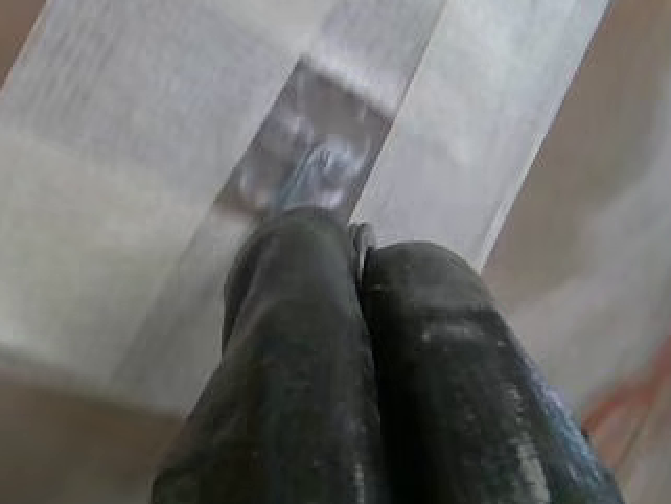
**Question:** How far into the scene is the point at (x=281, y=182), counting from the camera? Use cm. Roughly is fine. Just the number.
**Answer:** 12

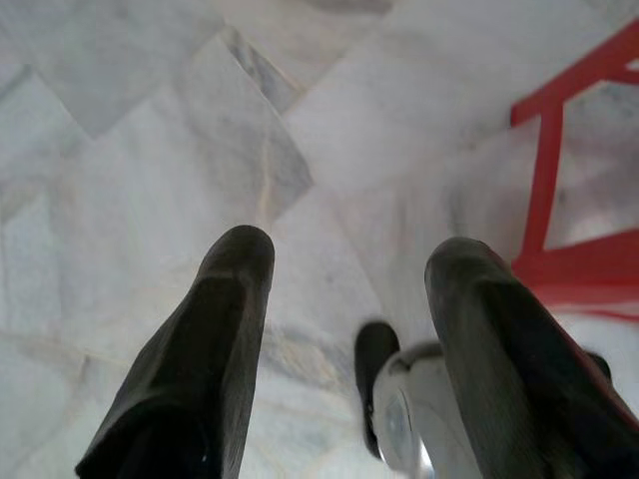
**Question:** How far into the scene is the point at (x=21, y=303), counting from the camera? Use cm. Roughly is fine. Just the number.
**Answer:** 68

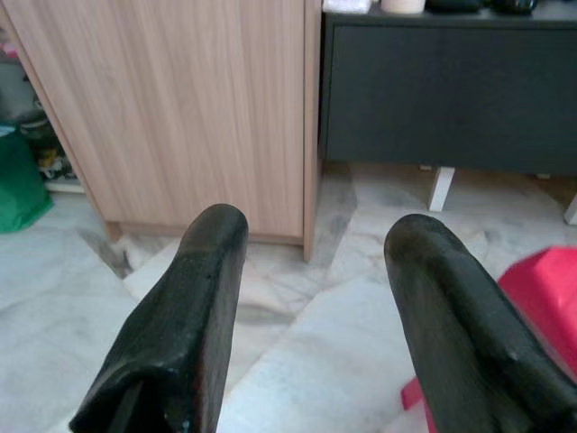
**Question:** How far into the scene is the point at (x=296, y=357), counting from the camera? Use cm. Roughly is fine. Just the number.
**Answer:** 78

